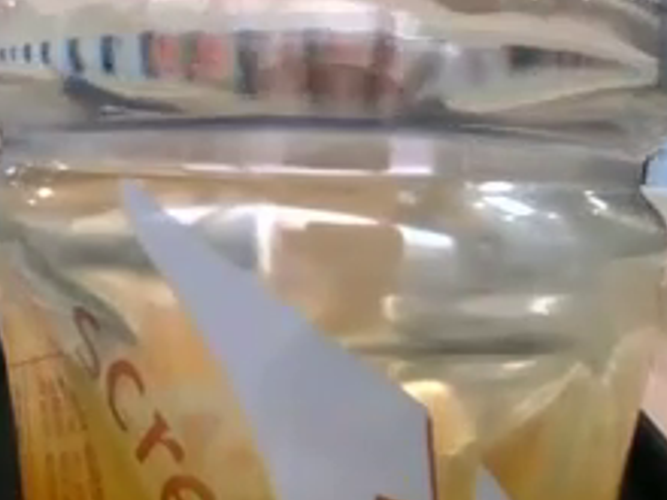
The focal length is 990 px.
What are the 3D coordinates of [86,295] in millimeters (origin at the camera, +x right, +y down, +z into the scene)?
(-20, 4, 78)

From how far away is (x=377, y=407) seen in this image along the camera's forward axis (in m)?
0.075

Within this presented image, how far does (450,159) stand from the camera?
3.12 inches

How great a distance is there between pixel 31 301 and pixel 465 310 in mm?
36

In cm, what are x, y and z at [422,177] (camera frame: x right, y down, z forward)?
(0.6, -0.5, 7.8)

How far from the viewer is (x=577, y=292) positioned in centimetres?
8.2

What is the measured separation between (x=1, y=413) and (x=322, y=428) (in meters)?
0.043

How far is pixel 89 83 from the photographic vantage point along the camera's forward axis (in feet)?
0.268

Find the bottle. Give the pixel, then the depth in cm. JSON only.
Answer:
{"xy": [319, 277], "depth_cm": 7.5}

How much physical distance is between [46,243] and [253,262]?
0.72 inches

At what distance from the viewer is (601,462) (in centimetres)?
8.4

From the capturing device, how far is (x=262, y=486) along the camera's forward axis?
74 mm

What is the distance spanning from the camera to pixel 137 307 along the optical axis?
7.6 centimetres

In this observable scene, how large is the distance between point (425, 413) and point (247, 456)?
14mm

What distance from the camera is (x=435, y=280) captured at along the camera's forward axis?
7.6 centimetres
